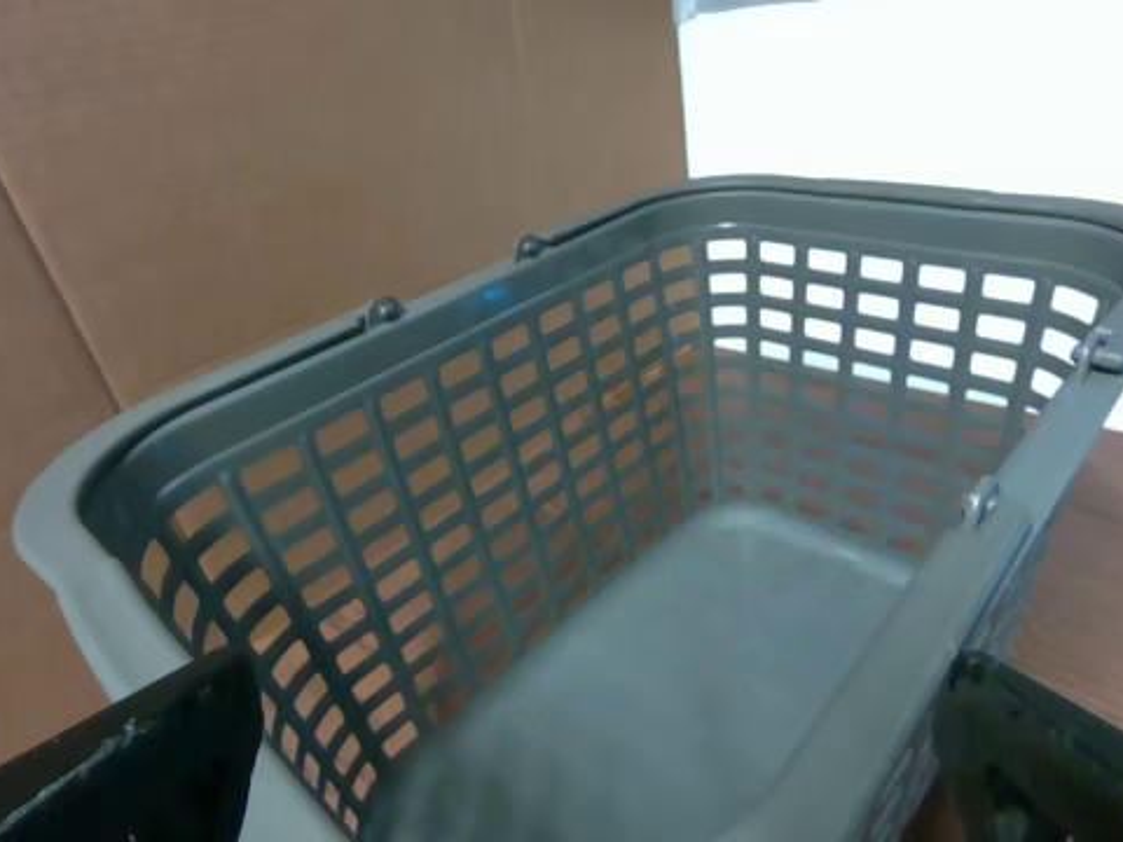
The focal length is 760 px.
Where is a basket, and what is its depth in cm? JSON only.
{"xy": [834, 354], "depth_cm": 48.2}
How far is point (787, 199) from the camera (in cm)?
46.2
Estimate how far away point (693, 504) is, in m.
0.583
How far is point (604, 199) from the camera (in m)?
0.727
